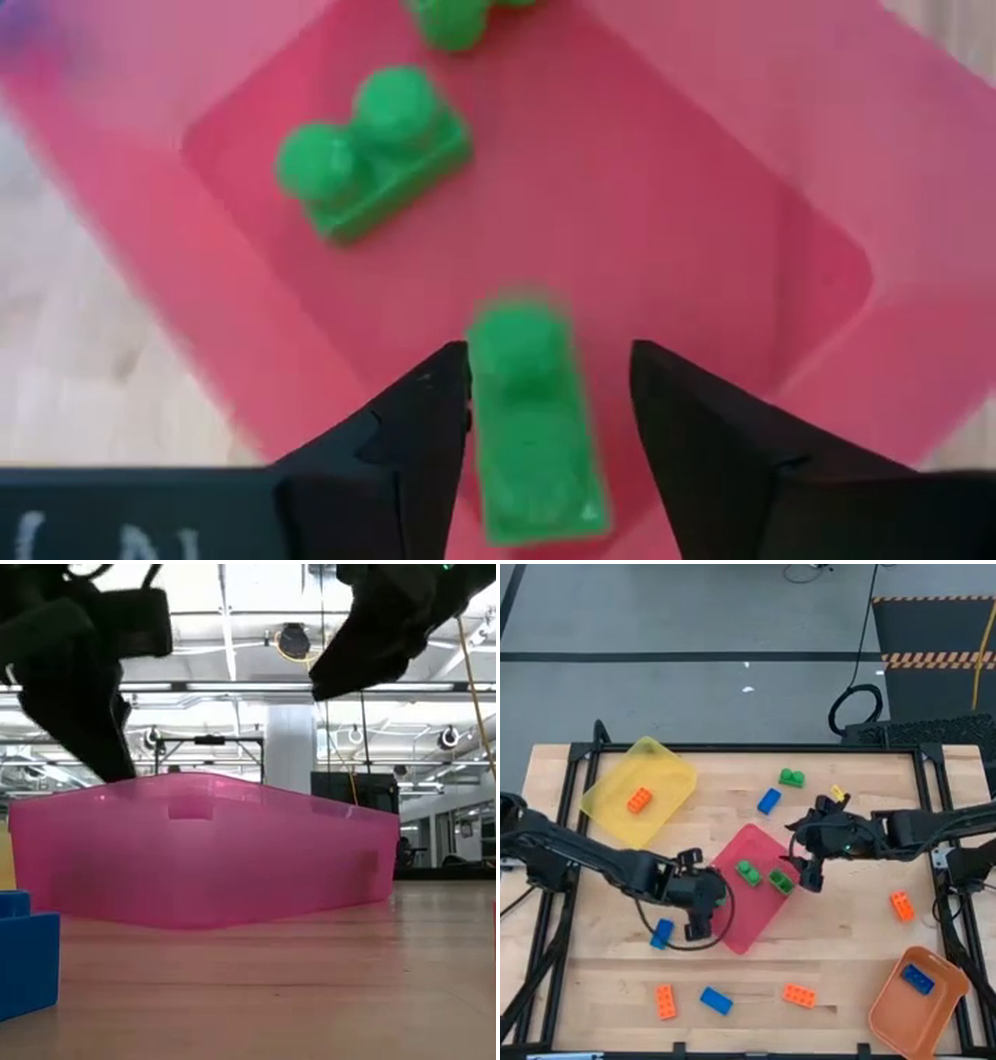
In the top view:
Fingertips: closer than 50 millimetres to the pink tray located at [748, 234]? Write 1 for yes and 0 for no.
0

